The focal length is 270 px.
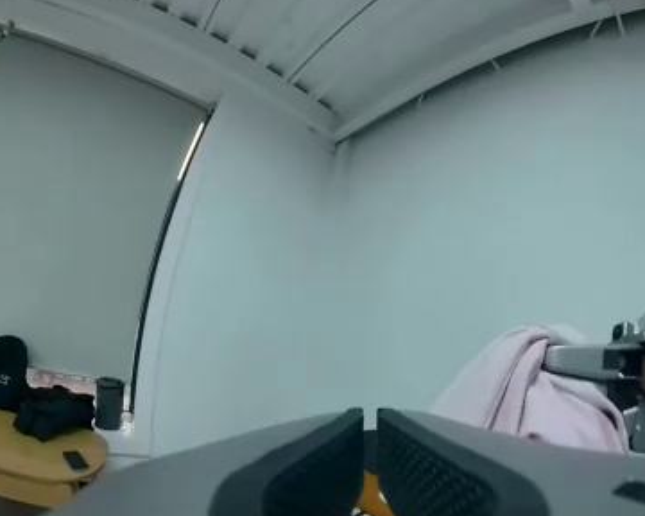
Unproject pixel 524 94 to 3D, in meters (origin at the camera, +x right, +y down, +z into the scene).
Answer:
(1.015, -0.888, 1.063)

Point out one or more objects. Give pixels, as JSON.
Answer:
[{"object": "cloth", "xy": [525, 380]}]

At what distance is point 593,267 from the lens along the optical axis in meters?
0.666

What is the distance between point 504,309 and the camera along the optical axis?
911 mm

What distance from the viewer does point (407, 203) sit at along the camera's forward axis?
1498mm

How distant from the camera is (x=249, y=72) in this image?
1741 millimetres

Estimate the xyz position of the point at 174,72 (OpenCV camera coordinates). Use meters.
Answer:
(-1.036, -1.255, 1.583)

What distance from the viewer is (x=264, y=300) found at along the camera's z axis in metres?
1.737

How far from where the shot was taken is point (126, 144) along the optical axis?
58.51 inches

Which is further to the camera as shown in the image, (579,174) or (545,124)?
(545,124)

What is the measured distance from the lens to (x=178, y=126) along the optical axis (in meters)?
1.684

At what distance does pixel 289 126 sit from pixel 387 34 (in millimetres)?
956

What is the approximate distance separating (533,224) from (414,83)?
3.874 ft

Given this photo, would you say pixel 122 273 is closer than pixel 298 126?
Yes

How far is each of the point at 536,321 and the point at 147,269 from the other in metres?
1.967

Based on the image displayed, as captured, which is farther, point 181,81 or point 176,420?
point 181,81

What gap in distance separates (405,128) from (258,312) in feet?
5.144

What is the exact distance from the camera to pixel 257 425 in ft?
5.157
